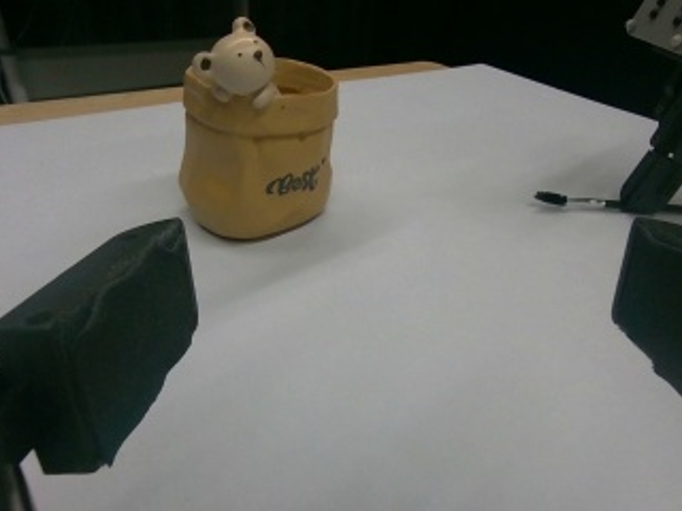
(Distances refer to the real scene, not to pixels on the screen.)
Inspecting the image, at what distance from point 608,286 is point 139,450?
240mm

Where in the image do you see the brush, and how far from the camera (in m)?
[553, 199], 0.313 m

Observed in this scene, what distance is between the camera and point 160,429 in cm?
16.1

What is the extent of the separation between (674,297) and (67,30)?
6.700 feet

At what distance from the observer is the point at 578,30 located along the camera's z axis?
3.287 feet

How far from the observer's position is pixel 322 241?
26.2 cm

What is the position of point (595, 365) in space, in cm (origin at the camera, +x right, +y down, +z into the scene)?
(11.5, 5.0, 20.0)

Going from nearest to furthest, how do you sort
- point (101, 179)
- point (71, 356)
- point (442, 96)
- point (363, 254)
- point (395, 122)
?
point (71, 356), point (363, 254), point (101, 179), point (395, 122), point (442, 96)

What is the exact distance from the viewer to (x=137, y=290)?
0.232ft

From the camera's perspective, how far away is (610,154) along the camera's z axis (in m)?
0.423

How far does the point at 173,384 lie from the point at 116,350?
119 millimetres

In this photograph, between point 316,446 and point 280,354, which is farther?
point 280,354

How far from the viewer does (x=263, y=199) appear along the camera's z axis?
23.9cm

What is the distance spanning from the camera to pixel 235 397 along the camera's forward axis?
173 mm

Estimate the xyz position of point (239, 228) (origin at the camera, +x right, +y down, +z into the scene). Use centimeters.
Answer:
(-5.2, -1.4, 24.5)

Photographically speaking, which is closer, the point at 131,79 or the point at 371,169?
the point at 371,169

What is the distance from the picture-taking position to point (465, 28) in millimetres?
1293

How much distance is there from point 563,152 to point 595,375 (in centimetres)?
28.6
